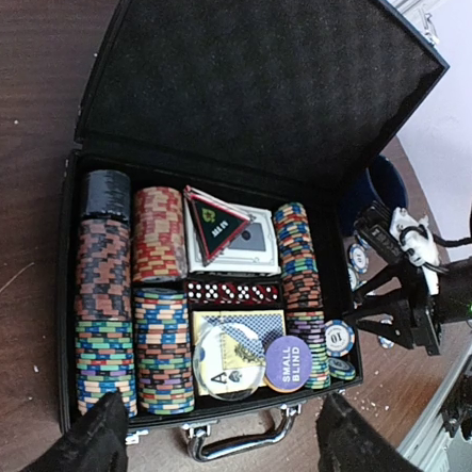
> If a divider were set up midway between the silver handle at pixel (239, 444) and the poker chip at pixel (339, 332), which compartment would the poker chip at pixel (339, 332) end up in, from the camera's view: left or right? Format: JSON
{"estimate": "right"}
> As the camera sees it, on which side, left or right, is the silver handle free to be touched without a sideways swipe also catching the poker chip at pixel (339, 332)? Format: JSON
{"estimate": "left"}
